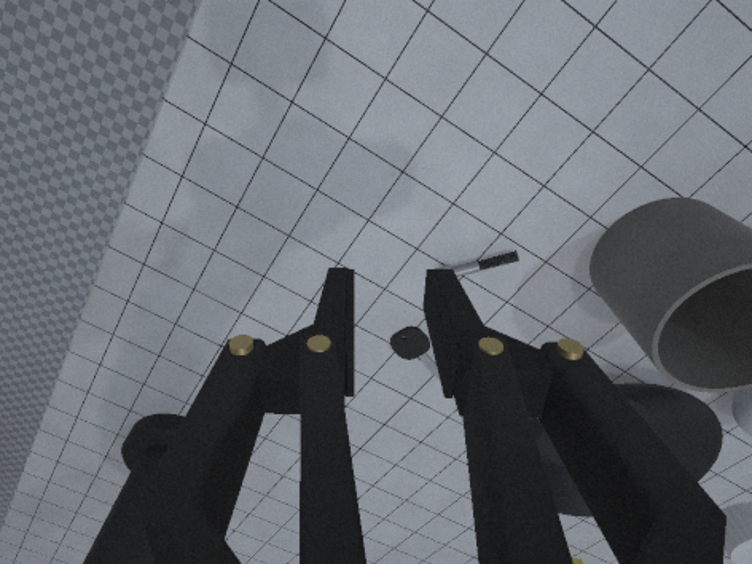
the mug distance from fingertips:
20 cm
lateral move to align with the key:
4 cm right
the bolt depth from viewpoint:
30 cm
pixel x=343, y=91 relative to gripper:
2 cm left, then 3 cm up, then 17 cm forward
closer object to fingertips pixel x=281, y=8 vs pixel x=625, y=332:
pixel x=281, y=8
the bolt lateral offset from jaws:
8 cm right
the key camera depth:
35 cm
